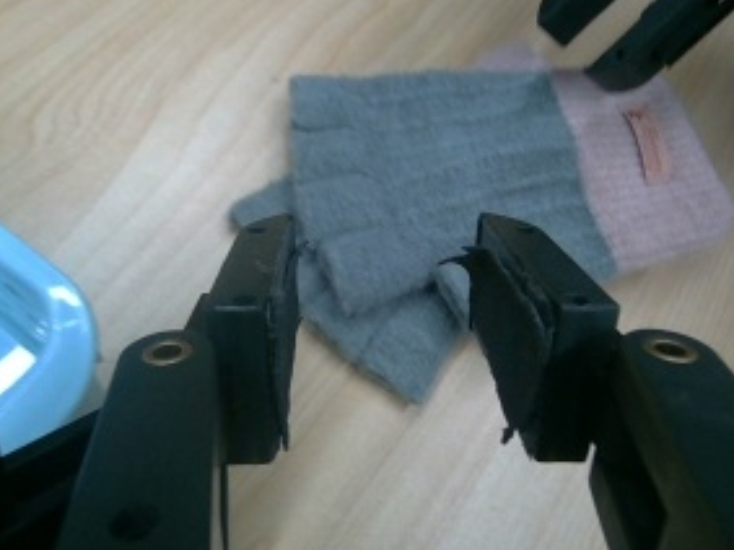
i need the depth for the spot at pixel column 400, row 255 Close to 19.3 cm.
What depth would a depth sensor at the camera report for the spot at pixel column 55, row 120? Around 20.3 cm.
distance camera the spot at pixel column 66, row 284 Depth: 9.9 cm.
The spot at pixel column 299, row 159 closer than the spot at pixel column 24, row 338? No.
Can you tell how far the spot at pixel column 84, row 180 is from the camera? Looks like 19.6 cm.
